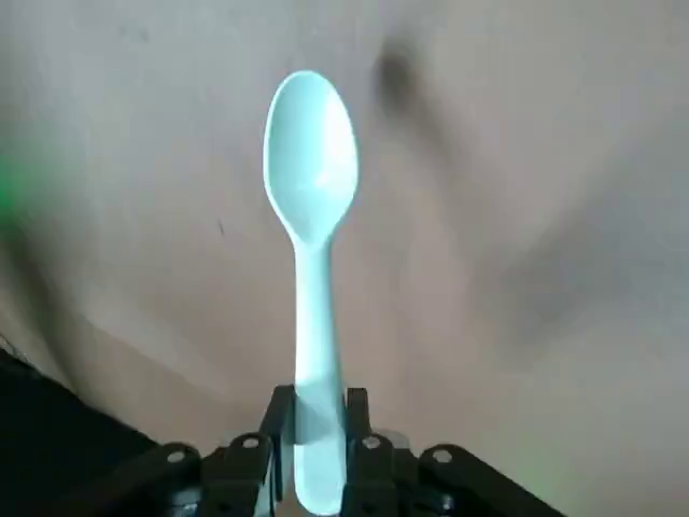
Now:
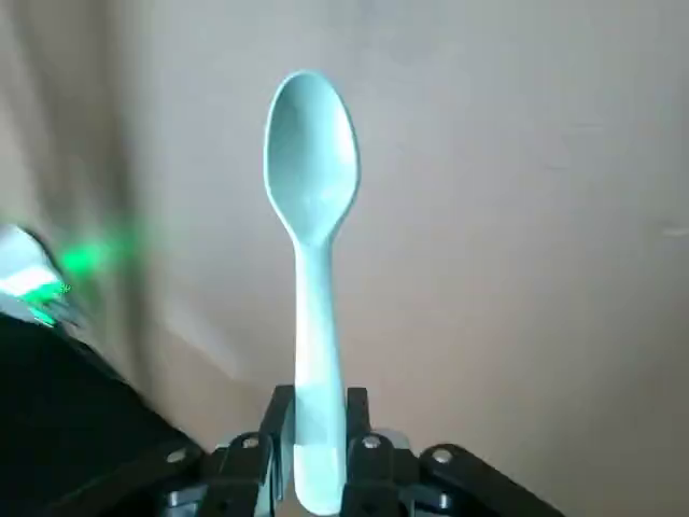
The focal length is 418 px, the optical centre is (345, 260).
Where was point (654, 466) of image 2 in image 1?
out of view
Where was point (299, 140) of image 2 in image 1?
moved
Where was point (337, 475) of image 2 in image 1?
moved
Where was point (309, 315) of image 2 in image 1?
moved
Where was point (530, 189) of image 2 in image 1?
out of view
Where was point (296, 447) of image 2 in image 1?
moved
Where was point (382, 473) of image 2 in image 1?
on the gripper
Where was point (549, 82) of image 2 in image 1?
out of view
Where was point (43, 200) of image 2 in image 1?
out of view
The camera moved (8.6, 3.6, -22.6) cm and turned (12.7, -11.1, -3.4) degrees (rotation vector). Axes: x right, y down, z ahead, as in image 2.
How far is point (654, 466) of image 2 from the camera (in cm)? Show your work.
In image 1: out of view, so can't triangulate
Depth ≈ 29.5 cm
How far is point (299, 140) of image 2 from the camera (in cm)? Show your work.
In image 1: it moved, so can't triangulate
Depth ≈ 17.2 cm
